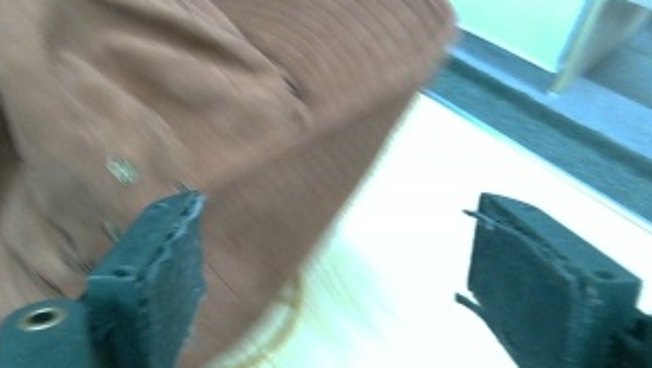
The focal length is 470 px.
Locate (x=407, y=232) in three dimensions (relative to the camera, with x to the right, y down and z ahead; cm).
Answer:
(7.7, 4.6, 45.1)

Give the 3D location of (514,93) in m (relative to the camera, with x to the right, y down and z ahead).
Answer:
(0.579, -0.281, 1.482)

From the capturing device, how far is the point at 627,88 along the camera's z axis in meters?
1.479

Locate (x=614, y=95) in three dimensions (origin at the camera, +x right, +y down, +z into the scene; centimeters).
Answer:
(86.8, -26.7, 146.0)

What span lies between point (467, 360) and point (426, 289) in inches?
2.60

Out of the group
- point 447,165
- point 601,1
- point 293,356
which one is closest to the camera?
point 293,356

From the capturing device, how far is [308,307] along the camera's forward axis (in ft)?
1.313

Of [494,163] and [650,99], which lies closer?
[494,163]

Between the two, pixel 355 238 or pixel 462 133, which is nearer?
pixel 355 238

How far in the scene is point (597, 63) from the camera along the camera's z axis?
5.124 feet

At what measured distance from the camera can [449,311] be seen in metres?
0.399

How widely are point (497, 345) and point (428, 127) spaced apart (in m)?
0.257

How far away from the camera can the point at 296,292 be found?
1.343ft

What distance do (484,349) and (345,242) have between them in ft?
0.488

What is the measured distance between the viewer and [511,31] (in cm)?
144.4

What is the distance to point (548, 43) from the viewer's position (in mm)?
1398

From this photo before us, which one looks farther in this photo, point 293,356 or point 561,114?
point 561,114

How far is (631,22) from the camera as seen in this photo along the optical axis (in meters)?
1.544

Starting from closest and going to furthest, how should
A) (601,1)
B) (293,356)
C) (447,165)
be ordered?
(293,356) → (447,165) → (601,1)

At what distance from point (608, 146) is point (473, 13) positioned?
55.7 cm

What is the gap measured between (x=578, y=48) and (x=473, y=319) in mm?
1228

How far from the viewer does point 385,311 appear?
0.399 m

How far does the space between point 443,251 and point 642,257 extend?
177mm
